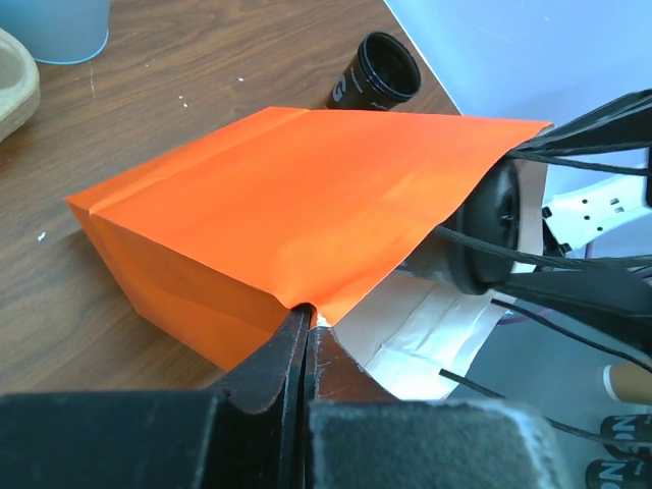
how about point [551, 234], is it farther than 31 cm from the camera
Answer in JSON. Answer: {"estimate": true}
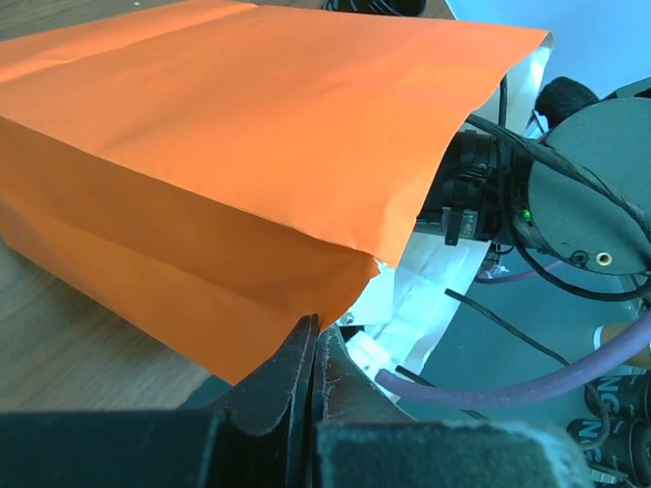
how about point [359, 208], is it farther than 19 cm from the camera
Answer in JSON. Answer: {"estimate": false}
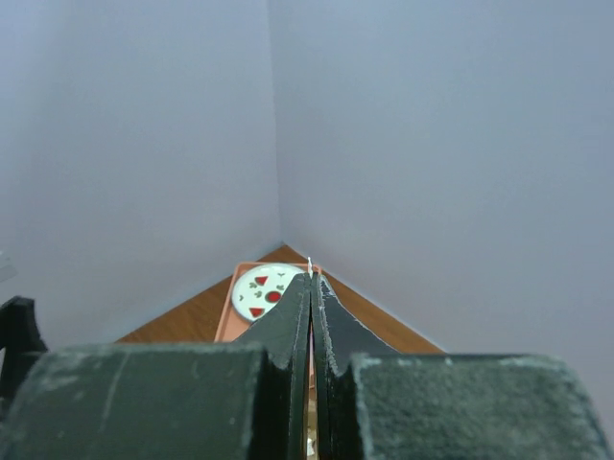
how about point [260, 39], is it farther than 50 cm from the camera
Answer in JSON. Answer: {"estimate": true}
